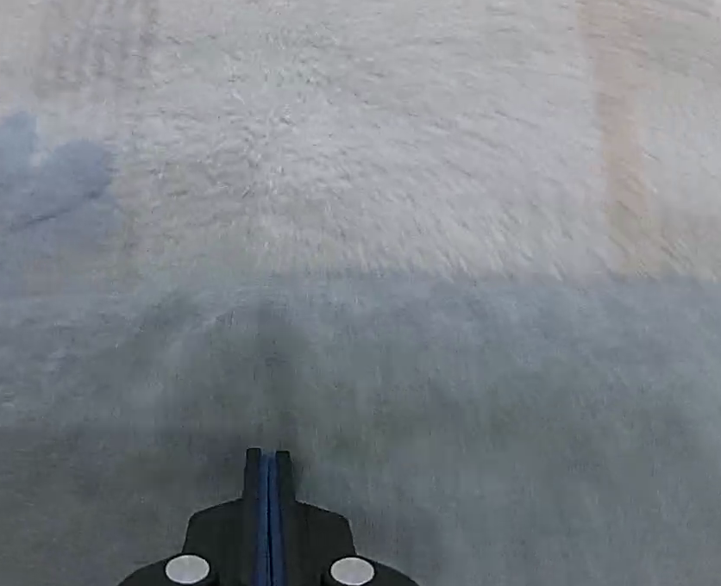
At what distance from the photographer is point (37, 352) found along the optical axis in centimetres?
14.1

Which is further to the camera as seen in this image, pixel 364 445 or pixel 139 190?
pixel 139 190

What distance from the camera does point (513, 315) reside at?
138 millimetres

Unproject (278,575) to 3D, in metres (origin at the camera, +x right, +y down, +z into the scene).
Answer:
(-0.012, 0.047, 0.078)

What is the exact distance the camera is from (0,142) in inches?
6.16

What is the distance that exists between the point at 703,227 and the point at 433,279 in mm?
89

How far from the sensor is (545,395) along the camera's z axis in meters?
0.133

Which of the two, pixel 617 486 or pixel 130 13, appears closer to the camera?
pixel 617 486

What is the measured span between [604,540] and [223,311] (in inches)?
4.86

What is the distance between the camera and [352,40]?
14.9 cm

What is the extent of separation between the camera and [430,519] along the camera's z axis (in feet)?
0.412

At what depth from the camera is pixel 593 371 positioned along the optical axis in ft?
0.438

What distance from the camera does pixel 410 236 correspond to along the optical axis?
14.3cm

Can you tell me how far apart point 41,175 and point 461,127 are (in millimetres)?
136

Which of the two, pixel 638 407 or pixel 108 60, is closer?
pixel 638 407

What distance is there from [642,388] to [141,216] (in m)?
0.154

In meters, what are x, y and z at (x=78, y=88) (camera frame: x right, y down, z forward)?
(-0.093, -0.073, 0.155)

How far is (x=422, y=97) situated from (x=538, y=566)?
13.2 cm

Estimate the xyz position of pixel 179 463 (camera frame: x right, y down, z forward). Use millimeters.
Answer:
(-47, 46, 131)

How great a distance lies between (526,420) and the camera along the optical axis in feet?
0.431

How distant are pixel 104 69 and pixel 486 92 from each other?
12.4cm
